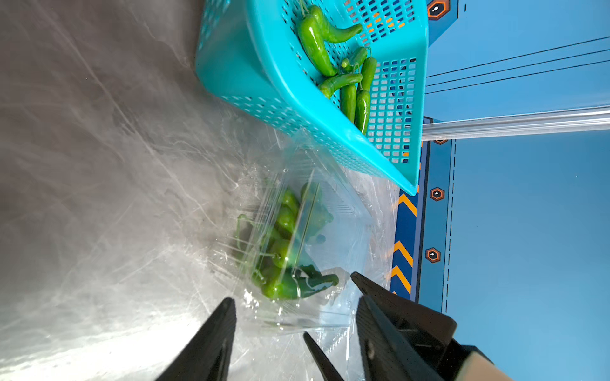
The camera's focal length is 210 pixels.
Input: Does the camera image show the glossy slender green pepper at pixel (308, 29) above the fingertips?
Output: Yes.
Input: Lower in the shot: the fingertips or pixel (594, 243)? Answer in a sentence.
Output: The fingertips are lower in the shot.
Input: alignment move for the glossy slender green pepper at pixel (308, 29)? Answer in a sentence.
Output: Go 0.01 m to the right and 0.13 m up.
